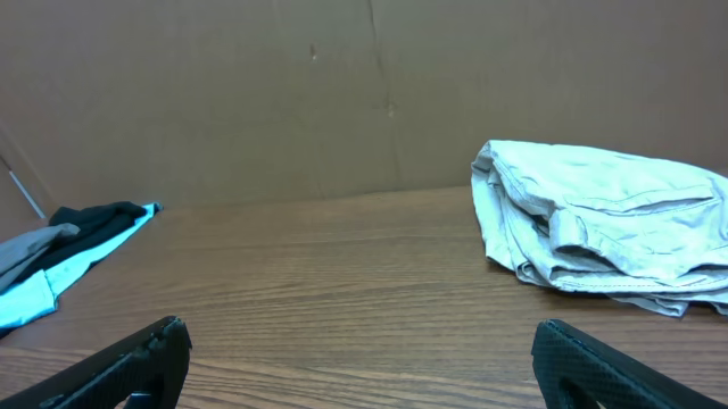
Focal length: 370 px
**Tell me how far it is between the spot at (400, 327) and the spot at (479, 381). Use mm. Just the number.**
89

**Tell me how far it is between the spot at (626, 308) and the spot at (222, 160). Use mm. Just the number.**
647

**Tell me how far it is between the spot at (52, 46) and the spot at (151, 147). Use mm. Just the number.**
231

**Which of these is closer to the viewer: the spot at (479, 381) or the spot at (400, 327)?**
spot at (479, 381)

